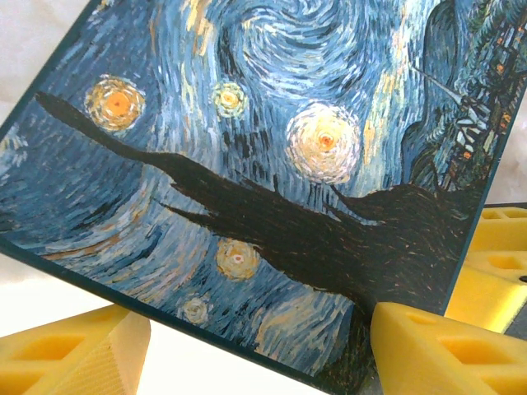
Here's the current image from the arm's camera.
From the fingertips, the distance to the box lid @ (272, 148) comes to 0.049 meters.
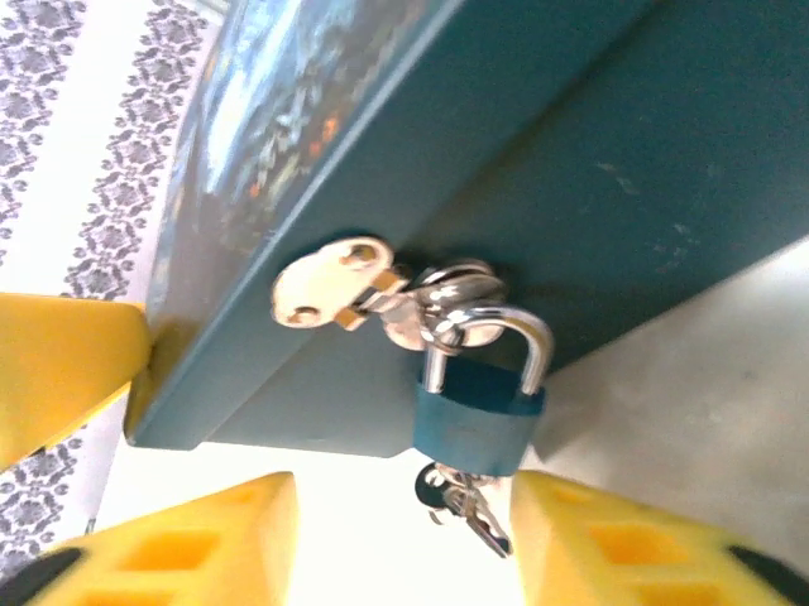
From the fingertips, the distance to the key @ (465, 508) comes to 0.032 meters.
